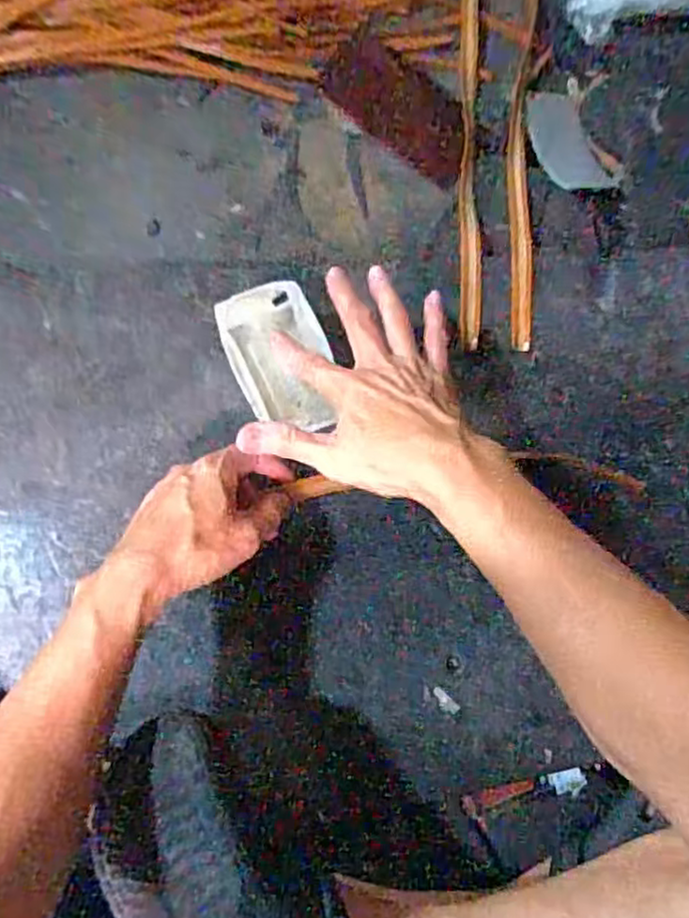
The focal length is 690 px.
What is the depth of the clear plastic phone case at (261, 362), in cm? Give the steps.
Opposite edges: (258, 286), (315, 432)
Physical size ≈ 11.0 cm
Apparent size = sqrt((315 - 258)^2 + (432 - 286)^2) = 157 px
Depth = focal length * physical size / apparent size = 690 * 11.0 / 157 = 48.3 cm
